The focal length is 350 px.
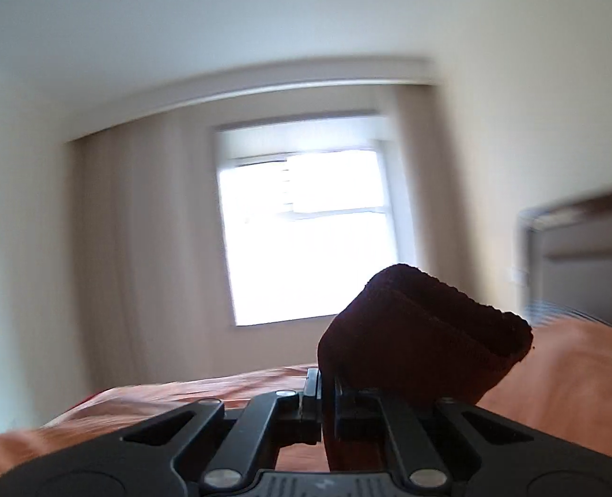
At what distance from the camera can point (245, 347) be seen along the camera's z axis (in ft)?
8.514

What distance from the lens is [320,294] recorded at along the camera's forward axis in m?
2.879

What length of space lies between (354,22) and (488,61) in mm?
958

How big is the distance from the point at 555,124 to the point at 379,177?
1.840 m

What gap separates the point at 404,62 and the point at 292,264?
6.450 feet

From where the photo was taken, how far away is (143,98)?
2.507 meters

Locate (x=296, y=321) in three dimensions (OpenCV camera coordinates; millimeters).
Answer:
(-78, 555, 2640)

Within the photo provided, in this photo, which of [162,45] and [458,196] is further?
[458,196]

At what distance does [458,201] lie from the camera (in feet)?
8.587

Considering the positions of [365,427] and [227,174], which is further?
[227,174]

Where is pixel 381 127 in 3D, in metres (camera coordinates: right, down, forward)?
(0.659, -1.106, 3.002)

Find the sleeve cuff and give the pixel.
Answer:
(422, 338)

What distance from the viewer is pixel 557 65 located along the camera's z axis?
1.162 meters

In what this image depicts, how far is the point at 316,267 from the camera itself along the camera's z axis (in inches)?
114.57

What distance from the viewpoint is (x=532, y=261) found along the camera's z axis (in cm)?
149.9

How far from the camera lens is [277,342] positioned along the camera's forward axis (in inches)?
102.80

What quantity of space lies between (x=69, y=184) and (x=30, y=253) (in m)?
0.831

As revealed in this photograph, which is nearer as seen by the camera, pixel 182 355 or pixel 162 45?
pixel 162 45
